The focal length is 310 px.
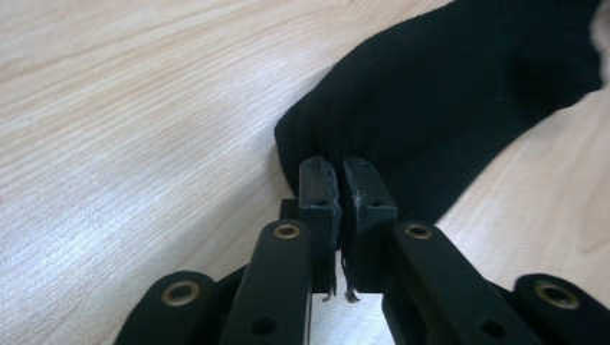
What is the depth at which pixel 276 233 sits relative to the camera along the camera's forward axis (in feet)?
0.241

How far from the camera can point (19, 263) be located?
0.101 metres

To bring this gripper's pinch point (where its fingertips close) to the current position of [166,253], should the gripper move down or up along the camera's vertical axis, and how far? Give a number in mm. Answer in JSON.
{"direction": "down", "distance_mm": 22}

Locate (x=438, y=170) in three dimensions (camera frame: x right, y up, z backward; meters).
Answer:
(0.061, 0.001, -0.144)

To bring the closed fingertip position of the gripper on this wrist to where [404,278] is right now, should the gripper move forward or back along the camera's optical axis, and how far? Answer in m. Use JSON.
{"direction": "back", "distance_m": 0.047}

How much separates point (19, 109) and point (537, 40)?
266 mm

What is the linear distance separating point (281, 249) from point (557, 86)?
19.3 centimetres

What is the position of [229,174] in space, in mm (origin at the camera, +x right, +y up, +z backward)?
(-31, -1, -127)

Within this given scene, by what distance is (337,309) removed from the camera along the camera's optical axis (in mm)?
118

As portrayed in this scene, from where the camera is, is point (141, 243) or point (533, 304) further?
point (141, 243)

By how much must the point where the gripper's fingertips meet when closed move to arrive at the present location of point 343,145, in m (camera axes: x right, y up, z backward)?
(0.005, 0.018, -0.007)

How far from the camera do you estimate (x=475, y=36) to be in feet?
0.589

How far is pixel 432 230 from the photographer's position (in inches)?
2.91

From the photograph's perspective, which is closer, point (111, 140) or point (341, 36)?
point (111, 140)

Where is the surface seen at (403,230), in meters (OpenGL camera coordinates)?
(0.023, -0.014, -0.074)

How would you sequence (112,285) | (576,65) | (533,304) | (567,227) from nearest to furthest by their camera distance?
(533,304) < (112,285) < (567,227) < (576,65)

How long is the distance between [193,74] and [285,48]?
0.156ft

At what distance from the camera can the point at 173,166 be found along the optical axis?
124 mm

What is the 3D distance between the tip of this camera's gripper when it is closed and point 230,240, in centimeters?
4.2

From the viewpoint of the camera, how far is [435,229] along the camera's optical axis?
0.075 meters

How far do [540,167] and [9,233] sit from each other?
23.5 cm

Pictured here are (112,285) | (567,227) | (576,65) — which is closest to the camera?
(112,285)

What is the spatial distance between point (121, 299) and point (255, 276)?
72mm

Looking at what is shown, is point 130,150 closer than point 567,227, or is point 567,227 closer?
point 130,150

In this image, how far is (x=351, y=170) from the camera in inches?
3.88

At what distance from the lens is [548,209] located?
0.515 feet

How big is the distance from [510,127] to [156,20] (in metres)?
0.190
